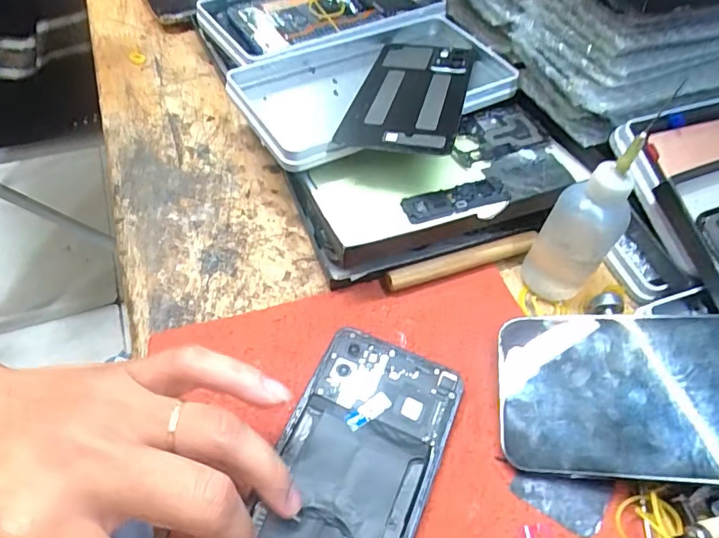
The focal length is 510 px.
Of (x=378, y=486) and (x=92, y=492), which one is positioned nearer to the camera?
(x=92, y=492)

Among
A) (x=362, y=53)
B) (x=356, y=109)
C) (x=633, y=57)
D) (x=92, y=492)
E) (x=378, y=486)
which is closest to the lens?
(x=92, y=492)

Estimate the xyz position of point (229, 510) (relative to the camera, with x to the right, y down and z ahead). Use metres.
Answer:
(-0.046, 0.085, 0.180)

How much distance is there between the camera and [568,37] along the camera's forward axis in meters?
0.289

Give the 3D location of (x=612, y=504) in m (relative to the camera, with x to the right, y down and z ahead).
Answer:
(0.117, 0.109, 0.236)

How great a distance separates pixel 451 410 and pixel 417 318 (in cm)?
5.6

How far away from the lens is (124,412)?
190mm

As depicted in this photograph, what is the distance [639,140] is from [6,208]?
4.235ft

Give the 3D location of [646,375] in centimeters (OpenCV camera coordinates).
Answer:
(13.6, 5.0, 24.2)

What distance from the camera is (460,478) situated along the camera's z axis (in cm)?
24.2

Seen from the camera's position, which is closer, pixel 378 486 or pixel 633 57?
pixel 378 486

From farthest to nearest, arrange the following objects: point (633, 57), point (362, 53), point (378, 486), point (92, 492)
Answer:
point (362, 53) > point (633, 57) > point (378, 486) > point (92, 492)

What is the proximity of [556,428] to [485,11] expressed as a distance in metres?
0.282

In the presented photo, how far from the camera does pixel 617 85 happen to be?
0.281m

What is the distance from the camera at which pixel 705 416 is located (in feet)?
0.750

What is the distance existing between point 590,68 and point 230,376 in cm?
25.2

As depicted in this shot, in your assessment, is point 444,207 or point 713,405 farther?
point 444,207

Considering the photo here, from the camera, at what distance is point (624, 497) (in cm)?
23.8

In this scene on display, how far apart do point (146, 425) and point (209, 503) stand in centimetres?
3.7

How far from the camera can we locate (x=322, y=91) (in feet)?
1.167

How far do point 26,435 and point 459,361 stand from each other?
195 millimetres

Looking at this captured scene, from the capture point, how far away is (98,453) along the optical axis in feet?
0.568

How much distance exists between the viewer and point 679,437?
8.90 inches
